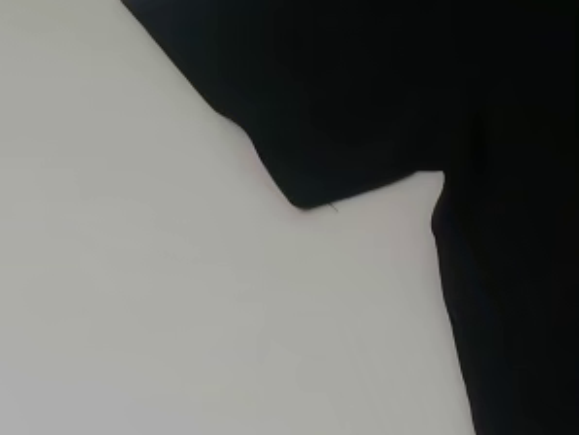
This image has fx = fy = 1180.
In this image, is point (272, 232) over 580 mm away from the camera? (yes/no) no
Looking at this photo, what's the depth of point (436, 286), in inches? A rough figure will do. Roughly 18 in.
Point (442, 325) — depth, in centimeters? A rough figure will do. Point (442, 325) sits about 43 cm away.
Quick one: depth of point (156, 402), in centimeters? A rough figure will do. That's 40 cm.
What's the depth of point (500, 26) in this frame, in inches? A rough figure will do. Maybe 21 in.
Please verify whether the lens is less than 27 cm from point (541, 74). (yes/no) no
